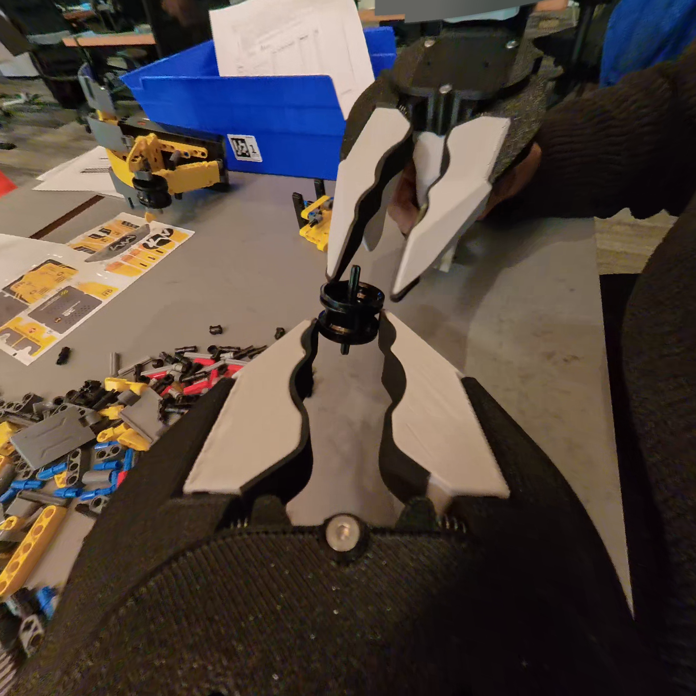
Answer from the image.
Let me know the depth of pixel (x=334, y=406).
0.193 metres.

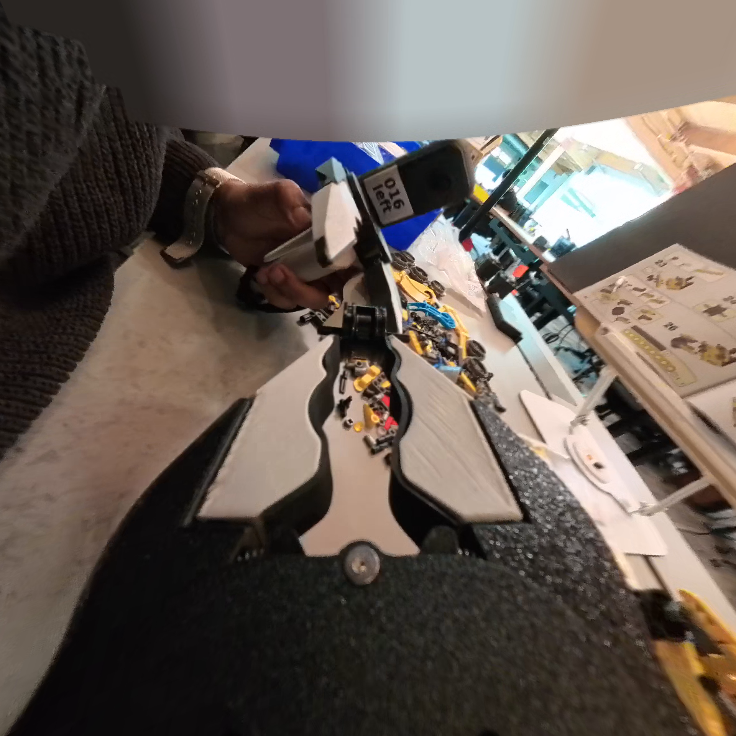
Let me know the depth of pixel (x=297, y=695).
0.039 metres.

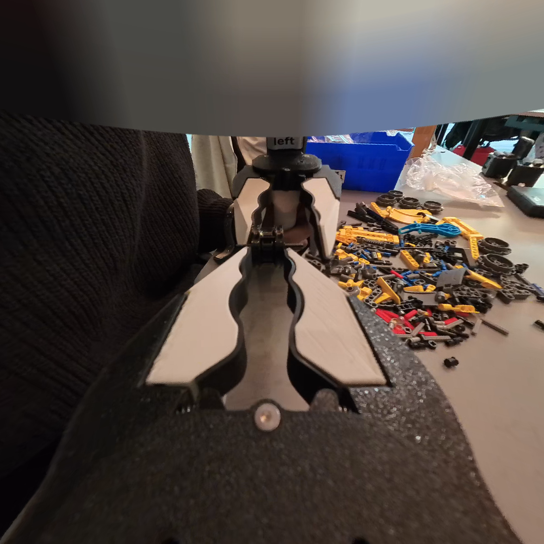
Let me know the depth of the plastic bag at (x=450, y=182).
0.488 metres.

